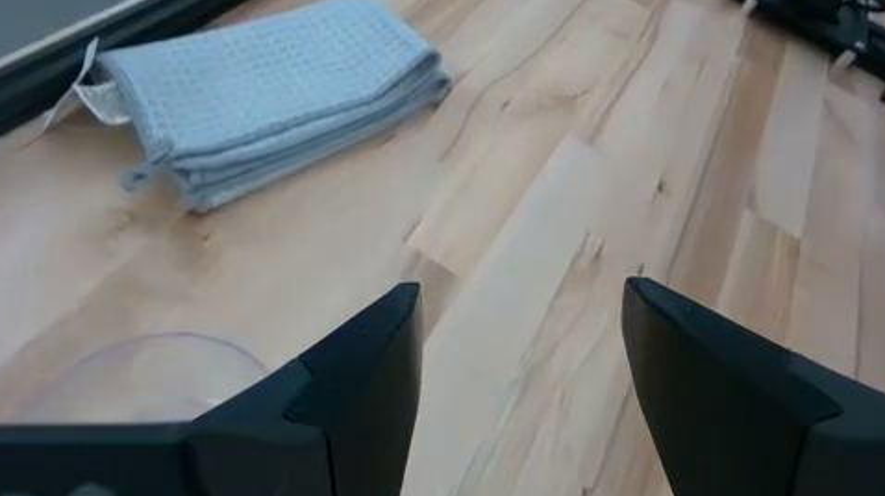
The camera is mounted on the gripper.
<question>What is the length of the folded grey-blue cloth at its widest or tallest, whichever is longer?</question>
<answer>approximately 170 millimeters</answer>
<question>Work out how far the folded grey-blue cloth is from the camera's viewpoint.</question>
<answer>approximately 332 millimeters</answer>
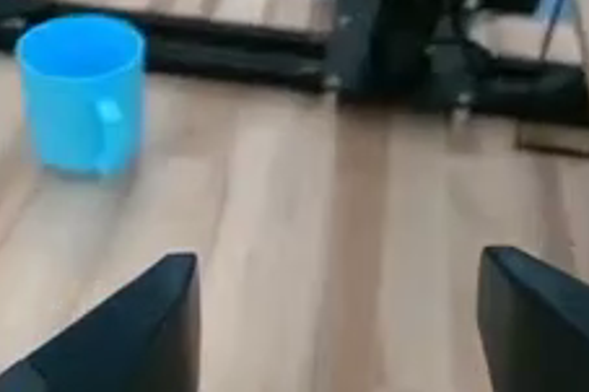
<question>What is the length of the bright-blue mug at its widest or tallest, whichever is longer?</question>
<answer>approximately 116 millimeters</answer>
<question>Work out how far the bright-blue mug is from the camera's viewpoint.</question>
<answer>approximately 554 millimeters</answer>
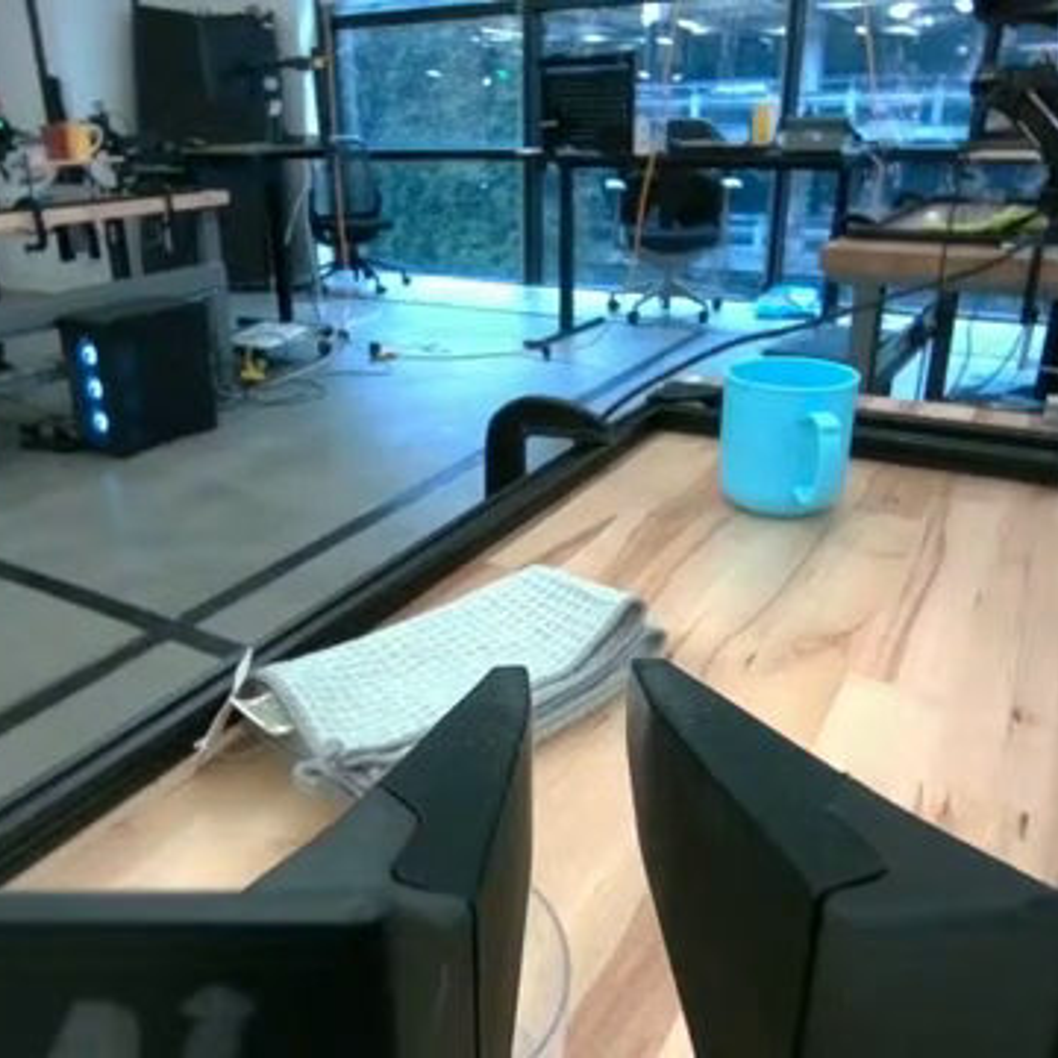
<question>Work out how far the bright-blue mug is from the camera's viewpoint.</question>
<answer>approximately 596 millimeters</answer>
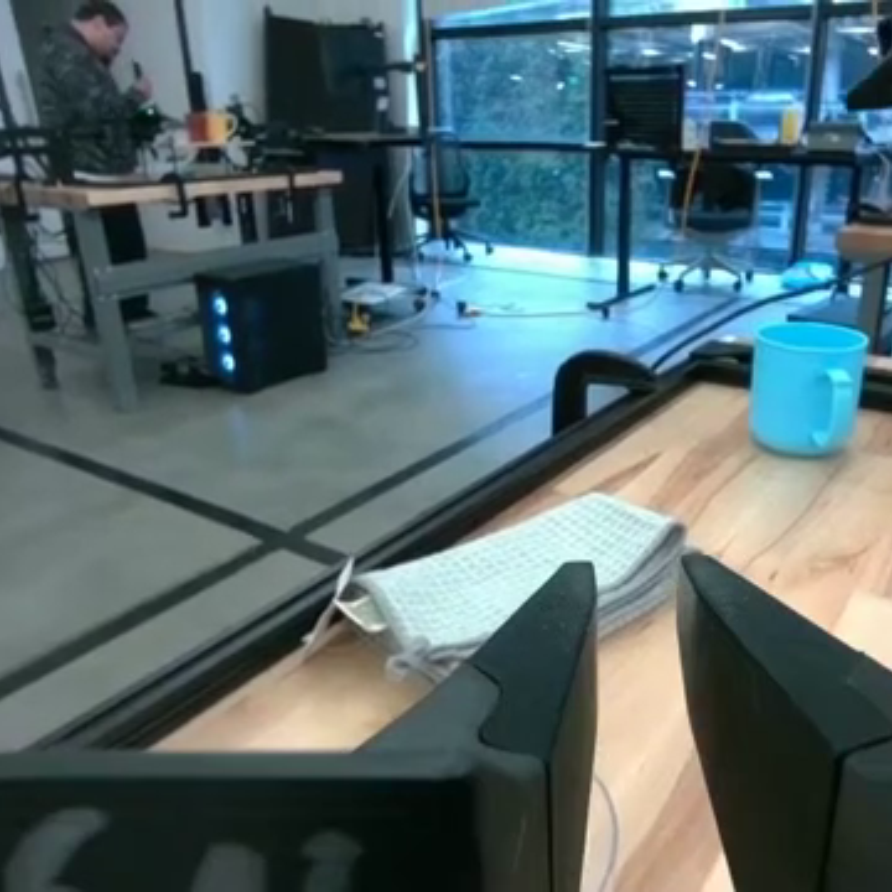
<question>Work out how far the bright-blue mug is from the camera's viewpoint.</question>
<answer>approximately 599 millimeters</answer>
